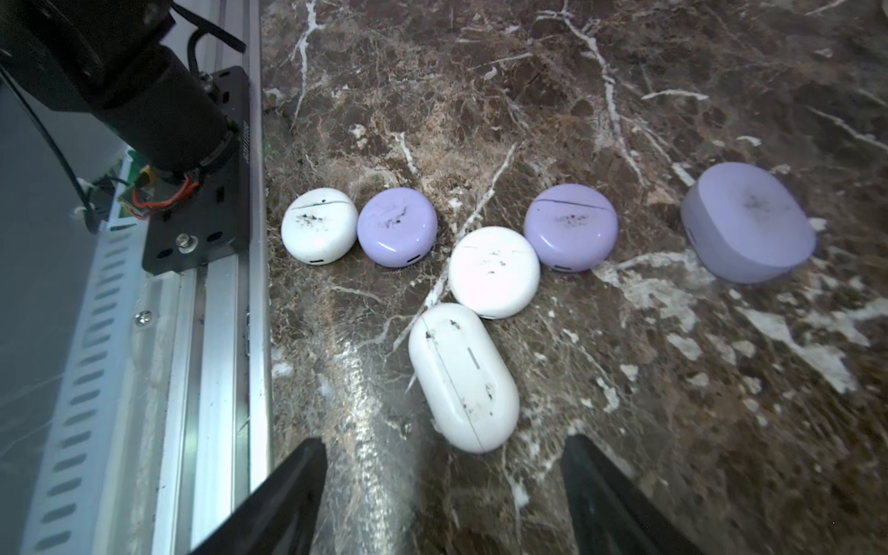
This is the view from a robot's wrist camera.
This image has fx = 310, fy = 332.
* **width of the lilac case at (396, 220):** 1.9 inches
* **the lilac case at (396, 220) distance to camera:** 7.2 inches
